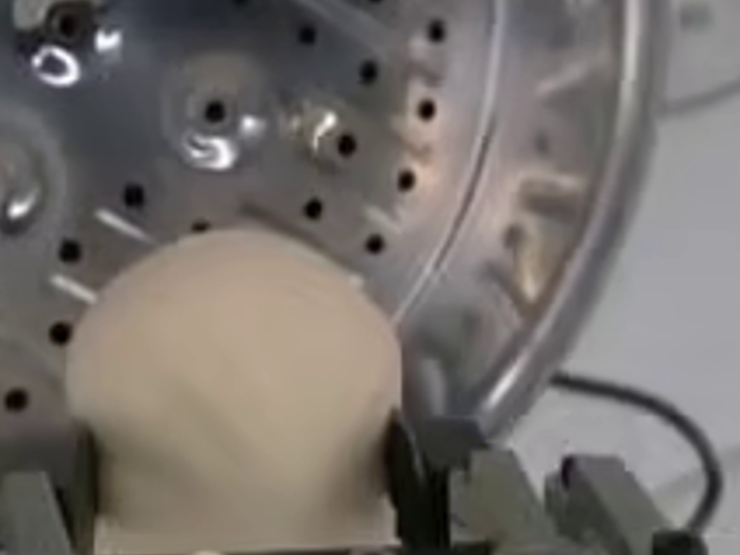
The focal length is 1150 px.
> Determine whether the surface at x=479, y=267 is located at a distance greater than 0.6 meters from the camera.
No.
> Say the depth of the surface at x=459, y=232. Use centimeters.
I'd estimate 35.7 centimeters.
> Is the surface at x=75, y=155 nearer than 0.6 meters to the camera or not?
Yes.
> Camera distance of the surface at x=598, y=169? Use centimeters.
About 31.9 centimeters.
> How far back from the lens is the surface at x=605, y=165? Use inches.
Somewhere near 12.5 inches.
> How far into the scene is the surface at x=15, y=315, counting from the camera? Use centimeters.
I'd say 32.2 centimeters.
